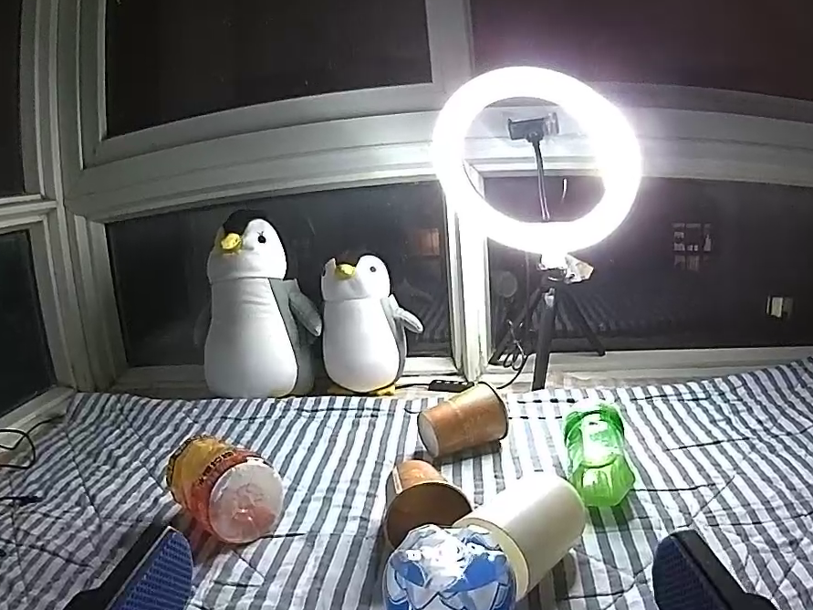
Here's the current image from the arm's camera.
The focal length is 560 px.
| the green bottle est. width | 5.4cm |
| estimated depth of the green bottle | 50.0cm |
